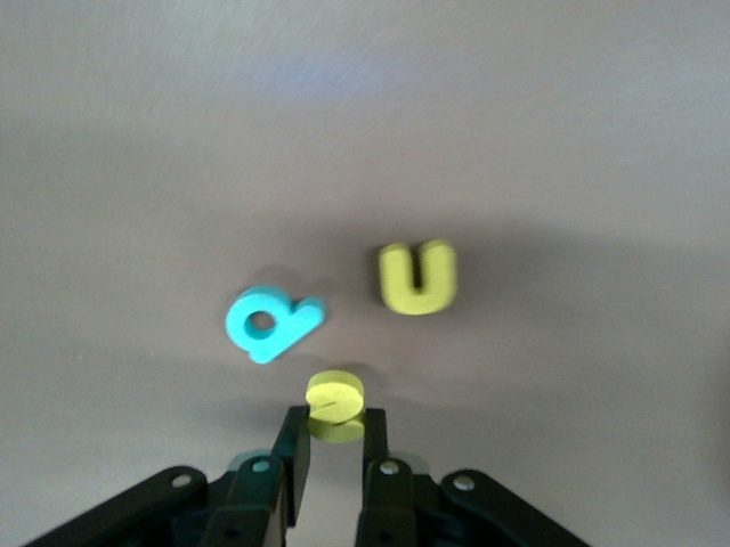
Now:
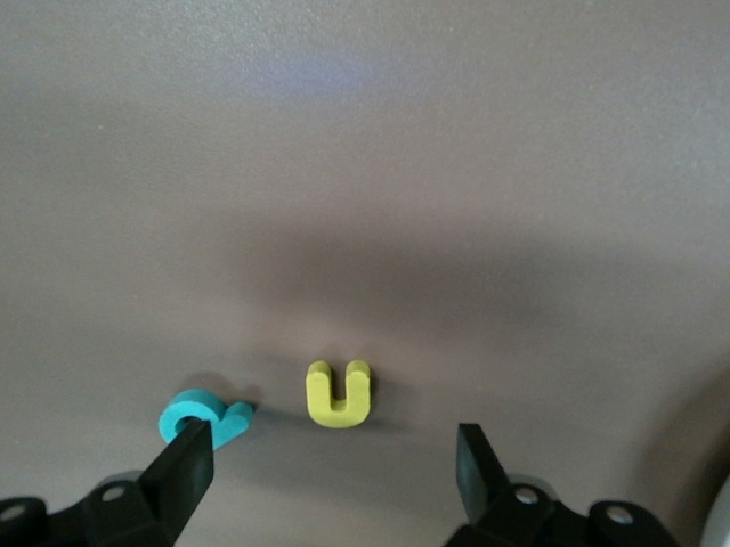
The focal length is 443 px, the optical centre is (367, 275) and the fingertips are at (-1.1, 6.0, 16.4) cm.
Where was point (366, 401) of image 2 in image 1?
[451, 281]
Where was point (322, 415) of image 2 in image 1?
[403, 301]
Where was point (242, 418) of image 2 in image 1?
[315, 310]
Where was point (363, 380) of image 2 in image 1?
[447, 255]
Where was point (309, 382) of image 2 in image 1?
[385, 263]
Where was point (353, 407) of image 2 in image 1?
[437, 289]
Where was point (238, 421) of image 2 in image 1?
[312, 313]
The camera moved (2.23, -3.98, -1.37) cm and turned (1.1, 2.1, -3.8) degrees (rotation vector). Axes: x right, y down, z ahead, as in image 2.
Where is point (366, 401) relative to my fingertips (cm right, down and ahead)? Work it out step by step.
In image 1: (451, 281)
Lens distortion: small
With the camera's turn undone = (451, 281) rotated by (-1.1, -2.1, 3.8) degrees = (433, 294)
Parallax in y = 294 - 401 = -107 px
Pixels from centre = 294 - 275 = 19 px
Depth = (focal length * move down - pixels from centre * move ahead) / parallax = (443 * (-3.98) - 19 * (-1.37)) / (-107) = (-1763.14 - (-26.03)) / (-107) = -1737.11 / (-107) = 16.2 cm
Right of the camera = (x - centre x) * depth / focal length = (366 - 367) * 16.2 / 443 = 0.0 cm
Down from the camera = (y - centre y) * depth / focal length = (401 - 275) * 16.2 / 443 = 4.6 cm
From the fingertips = (right, down, depth) - fingertips = (0.0, 4.6, 16.2) - (-1.1, 6.0, 16.4) = (1.1, -1.4, -0.2) cm
Between the fingers? maybe
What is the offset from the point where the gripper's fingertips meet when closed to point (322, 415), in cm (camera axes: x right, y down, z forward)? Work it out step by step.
In image 1: (403, 301)
Lens distortion: small
With the camera's turn undone = (403, 301) rotated by (-1.1, -2.1, 3.8) degrees = (385, 311)
Parallax in y = 311 - 415 = -104 px
Pixels from centre = 311 - 275 = 36 px
Depth = (focal length * move down - pixels from centre * move ahead) / parallax = (443 * (-3.98) - 36 * (-1.37)) / (-104) = (-1763.14 - (-49.32)) / (-104) = -1713.82 / (-104) = 16.5 cm
Right of the camera = (x - centre x) * depth / focal length = (322 - 367) * 16.5 / 443 = -1.7 cm
Down from the camera = (y - centre y) * depth / focal length = (415 - 275) * 16.5 / 443 = 5.2 cm
From the fingertips = (right, down, depth) - fingertips = (-1.7, 5.2, 16.5) - (-1.1, 6.0, 16.4) = (-0.6, -0.8, 0.1) cm
Between the fingers? yes
